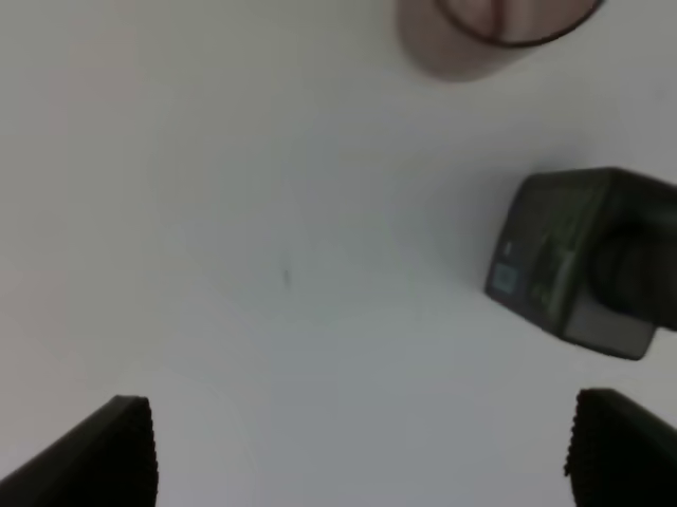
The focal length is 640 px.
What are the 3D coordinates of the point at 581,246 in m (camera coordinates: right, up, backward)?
(0.082, 0.004, -0.223)

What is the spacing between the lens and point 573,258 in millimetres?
224

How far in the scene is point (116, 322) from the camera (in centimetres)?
32.0

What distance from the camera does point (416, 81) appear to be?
1.015 feet

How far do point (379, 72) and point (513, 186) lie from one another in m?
0.086

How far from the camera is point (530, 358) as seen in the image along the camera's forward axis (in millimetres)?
329

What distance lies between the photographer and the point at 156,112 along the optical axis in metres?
0.308

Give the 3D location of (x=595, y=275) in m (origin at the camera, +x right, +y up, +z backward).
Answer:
(0.084, -0.006, -0.217)

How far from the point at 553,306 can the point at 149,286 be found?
19.3cm

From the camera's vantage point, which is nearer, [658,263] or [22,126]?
[658,263]

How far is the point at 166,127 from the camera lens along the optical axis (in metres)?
0.309

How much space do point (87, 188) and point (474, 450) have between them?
23.4 centimetres

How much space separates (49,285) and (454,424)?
214mm

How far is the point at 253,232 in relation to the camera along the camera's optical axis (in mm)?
316

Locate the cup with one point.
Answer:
(496, 32)

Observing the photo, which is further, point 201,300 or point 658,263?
point 201,300

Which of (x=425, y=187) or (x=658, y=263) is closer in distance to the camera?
(x=658, y=263)

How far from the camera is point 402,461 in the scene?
333 mm
